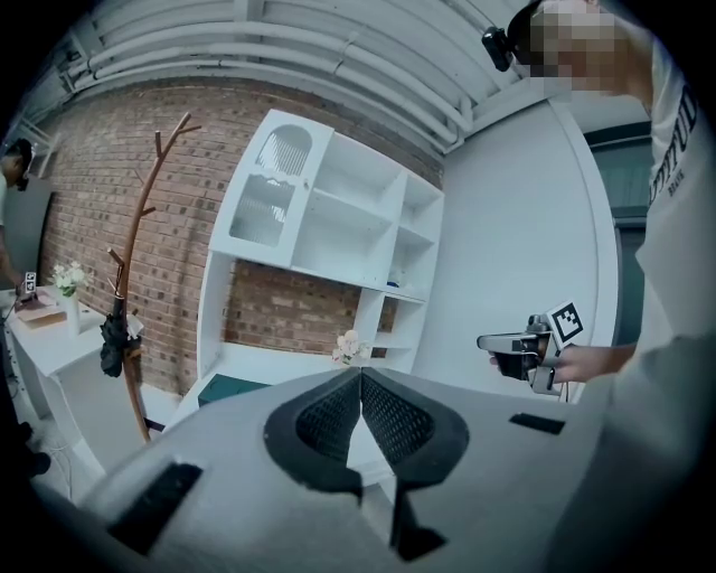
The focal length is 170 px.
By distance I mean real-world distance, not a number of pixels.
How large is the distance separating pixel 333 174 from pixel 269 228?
0.56m

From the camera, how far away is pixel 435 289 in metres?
1.18

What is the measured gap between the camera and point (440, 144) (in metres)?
1.06

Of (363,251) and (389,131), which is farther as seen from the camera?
(389,131)

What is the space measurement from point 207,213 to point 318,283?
0.73 meters

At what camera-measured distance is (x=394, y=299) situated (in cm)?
111.8

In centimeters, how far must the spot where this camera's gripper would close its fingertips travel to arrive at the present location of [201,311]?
66.8

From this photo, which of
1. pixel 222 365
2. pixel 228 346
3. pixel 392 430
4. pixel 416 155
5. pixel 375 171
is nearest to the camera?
pixel 392 430

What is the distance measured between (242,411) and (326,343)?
0.99 metres

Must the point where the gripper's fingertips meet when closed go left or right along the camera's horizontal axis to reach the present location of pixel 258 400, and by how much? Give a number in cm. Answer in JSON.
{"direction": "left", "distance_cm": 5.4}

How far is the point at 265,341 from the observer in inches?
33.20

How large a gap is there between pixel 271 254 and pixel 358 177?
0.70 m

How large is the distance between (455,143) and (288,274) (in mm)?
1575

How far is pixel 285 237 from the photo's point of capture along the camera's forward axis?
0.56m

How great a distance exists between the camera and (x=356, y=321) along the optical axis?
0.93 meters

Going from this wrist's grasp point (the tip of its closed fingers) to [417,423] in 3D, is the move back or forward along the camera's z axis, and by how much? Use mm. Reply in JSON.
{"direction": "back", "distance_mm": 50}

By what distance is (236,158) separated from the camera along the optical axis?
2.259ft

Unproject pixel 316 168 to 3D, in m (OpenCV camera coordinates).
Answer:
(-0.169, -0.465, 0.576)

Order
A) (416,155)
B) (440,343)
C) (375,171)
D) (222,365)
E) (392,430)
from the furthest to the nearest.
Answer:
1. (416,155)
2. (440,343)
3. (375,171)
4. (222,365)
5. (392,430)

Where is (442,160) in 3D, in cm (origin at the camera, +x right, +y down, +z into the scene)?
(80.2, -121.0, 130.5)

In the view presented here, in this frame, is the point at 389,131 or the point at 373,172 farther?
the point at 389,131

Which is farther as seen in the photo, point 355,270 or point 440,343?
point 440,343

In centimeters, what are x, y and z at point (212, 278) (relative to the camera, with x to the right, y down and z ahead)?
(-54.5, -3.0, 51.1)

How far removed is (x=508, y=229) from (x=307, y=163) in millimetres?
1095

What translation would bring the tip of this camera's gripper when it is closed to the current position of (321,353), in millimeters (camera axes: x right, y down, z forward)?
(-235, 355, 866)

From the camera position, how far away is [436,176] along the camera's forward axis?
128.0cm

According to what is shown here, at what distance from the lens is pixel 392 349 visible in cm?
100.7
